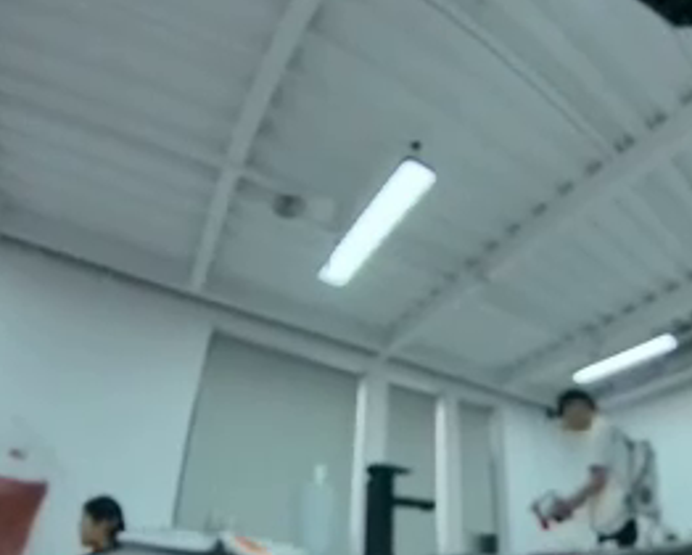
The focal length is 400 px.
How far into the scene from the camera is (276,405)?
11.340 ft

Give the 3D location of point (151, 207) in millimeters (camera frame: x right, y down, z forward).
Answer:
(-1435, -542, 2980)

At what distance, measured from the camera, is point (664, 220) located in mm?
2350

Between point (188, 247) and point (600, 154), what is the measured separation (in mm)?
3062

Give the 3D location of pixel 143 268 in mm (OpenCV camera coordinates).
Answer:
(-1681, -117, 3325)

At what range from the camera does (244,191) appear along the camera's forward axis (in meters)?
2.814

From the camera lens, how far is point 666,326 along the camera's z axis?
128.24 inches

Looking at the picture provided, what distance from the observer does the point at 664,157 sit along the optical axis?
1803 mm

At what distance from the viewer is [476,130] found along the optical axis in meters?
2.195

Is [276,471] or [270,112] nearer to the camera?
[270,112]

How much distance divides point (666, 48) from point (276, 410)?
3.757 m

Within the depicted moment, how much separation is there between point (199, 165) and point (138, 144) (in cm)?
41.5

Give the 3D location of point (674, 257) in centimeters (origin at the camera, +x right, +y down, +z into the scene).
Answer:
(263.9, -28.9, 258.3)

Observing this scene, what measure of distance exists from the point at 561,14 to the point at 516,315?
8.679 ft

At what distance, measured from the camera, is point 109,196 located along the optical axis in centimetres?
292.0

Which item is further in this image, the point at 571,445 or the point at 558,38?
the point at 571,445

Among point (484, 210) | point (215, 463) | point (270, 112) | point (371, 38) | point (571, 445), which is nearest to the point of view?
point (371, 38)

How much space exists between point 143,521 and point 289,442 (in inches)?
52.48

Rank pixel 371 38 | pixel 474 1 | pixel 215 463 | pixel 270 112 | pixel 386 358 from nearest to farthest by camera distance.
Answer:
pixel 474 1, pixel 371 38, pixel 270 112, pixel 215 463, pixel 386 358

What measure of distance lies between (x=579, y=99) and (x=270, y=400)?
127.08 inches

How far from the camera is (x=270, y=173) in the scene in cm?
264.2

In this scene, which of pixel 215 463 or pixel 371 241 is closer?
pixel 371 241

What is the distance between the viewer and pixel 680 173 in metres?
2.020
